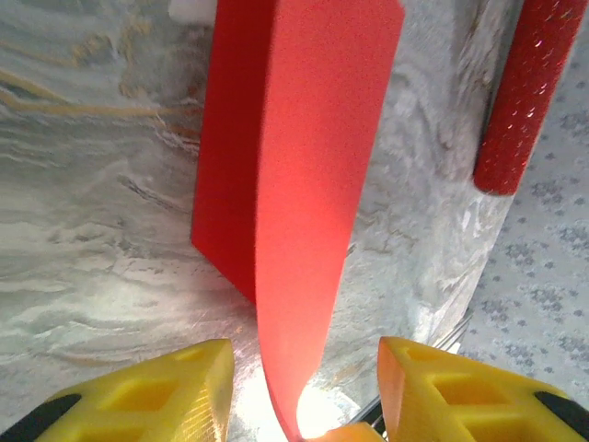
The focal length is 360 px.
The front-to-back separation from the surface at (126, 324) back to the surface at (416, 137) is eleven centimetres.
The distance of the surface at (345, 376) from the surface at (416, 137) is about nineteen centimetres.
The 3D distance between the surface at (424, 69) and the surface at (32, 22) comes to nineteen centimetres.
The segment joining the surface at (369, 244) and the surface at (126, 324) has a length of sixteen centimetres.
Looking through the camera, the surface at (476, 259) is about fifty-two centimetres away.
